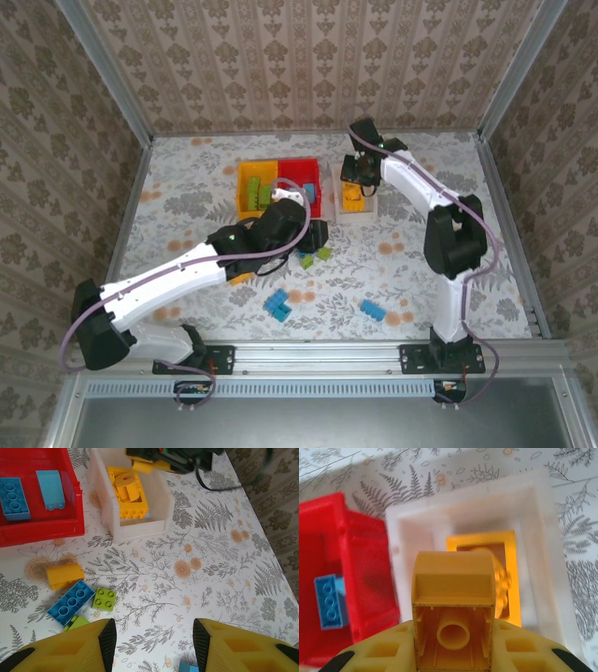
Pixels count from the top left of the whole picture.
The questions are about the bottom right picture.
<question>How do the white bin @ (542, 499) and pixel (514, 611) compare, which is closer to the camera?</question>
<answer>the white bin @ (542, 499)</answer>
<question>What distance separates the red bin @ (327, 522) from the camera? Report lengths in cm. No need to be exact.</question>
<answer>approx. 20 centimeters</answer>
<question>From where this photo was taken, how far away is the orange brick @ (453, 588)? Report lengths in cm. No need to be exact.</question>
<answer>approx. 7 centimeters</answer>
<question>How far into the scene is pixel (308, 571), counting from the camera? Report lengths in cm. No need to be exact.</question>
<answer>approx. 23 centimeters</answer>
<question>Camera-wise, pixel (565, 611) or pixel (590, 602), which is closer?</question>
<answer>pixel (565, 611)</answer>
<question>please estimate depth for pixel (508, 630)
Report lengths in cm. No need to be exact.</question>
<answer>approx. 8 centimeters</answer>
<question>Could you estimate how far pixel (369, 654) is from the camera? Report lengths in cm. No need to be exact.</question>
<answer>approx. 6 centimeters</answer>
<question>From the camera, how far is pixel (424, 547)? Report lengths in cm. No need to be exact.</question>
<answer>approx. 18 centimeters</answer>
